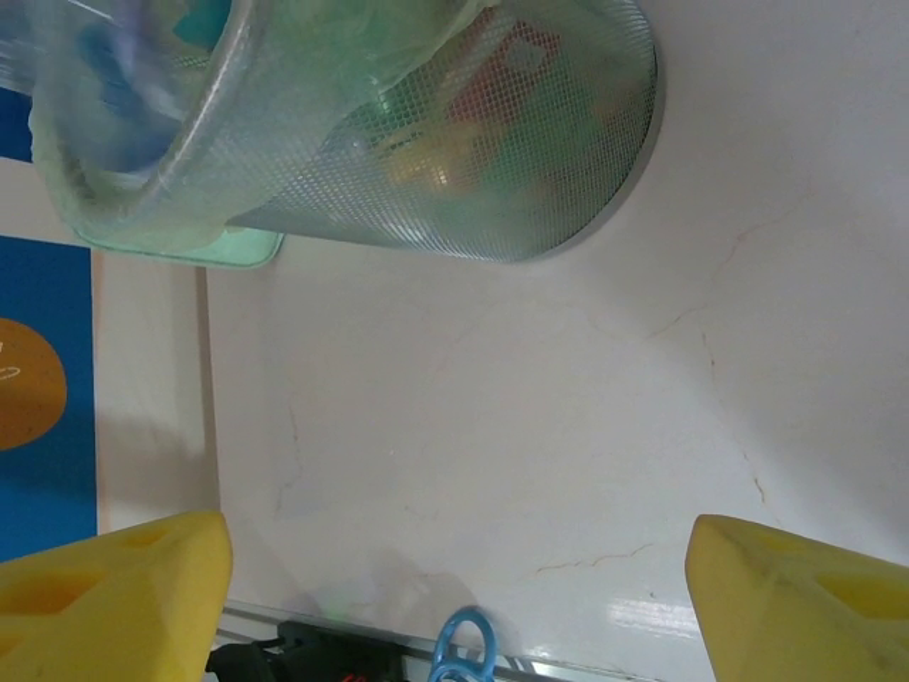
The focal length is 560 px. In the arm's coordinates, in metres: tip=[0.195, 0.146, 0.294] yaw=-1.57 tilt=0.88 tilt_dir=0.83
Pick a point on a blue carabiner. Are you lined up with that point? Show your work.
Blue carabiner: at (462, 652)
Going straight down, the gripper lands at: (800, 433)
Error right in the image: about -0.247 m
Error up in the image: about -0.194 m
Image right, in the arm's axes = (cos(yaw), sin(yaw)) = (cos(-1.57), sin(-1.57)) = (0.001, -1.000)
Image up, in the arm's axes = (-sin(yaw), cos(yaw)) = (1.000, 0.001)
Move = error right * image right + error up * image up = -0.247 * (0.001, -1.000) + (-0.194) * (1.000, 0.001) = (-0.194, 0.247) m
Target = tip + move = (0.195, 0.146) + (-0.194, 0.247) = (0.001, 0.393) m
Distance to move = sqrt((-0.194)^2 + 0.247^2) = 0.314 m
Lined up (within 0.02 m)? 0.314 >= 0.02, so no
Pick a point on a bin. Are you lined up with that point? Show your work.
Bin: at (469, 157)
Going straight down, the gripper lands at: (800, 433)
Error right in the image: about -0.106 m
Error up in the image: about 0.136 m
Image right, in the arm's axes = (cos(yaw), sin(yaw)) = (cos(-1.57), sin(-1.57)) = (0.001, -1.000)
Image up, in the arm's axes = (-sin(yaw), cos(yaw)) = (1.000, 0.001)
Move = error right * image right + error up * image up = -0.106 * (0.001, -1.000) + 0.136 * (1.000, 0.001) = (0.136, 0.106) m
Target = tip + move = (0.195, 0.146) + (0.136, 0.106) = (0.331, 0.252) m
Distance to move = sqrt(0.136^2 + 0.106^2) = 0.172 m
Lined up (within 0.02 m)? 0.172 >= 0.02, so no
